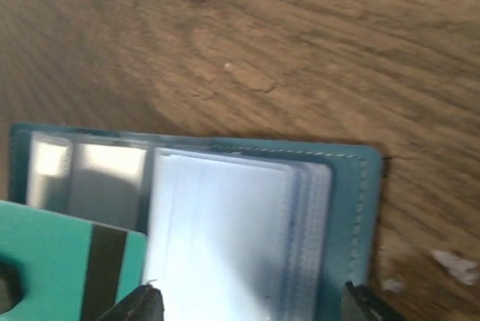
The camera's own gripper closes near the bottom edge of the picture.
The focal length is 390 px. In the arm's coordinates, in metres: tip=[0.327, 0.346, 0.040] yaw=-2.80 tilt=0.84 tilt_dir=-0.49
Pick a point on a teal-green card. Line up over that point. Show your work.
Teal-green card: at (80, 266)
Where the gripper would land: (294, 297)
Offset right in the image ≈ -0.073 m
Offset up in the image ≈ 0.007 m
Image right, in the arm's axes = (cos(yaw), sin(yaw)) = (cos(-2.80), sin(-2.80)) = (-0.942, -0.335)
Image up, in the arm's axes = (-sin(yaw), cos(yaw)) = (0.335, -0.942)
Move = offset right × image right + offset up × image up = -0.073 × (-0.942, -0.335) + 0.007 × (0.335, -0.942) = (0.071, 0.018) m
New position = tip + move = (0.327, 0.346) + (0.071, 0.018) = (0.398, 0.364) m
Distance to move = √(0.071² + 0.018²) = 0.073 m
Lined up already (within 0.02 m)? 0.073 ≥ 0.02, so no
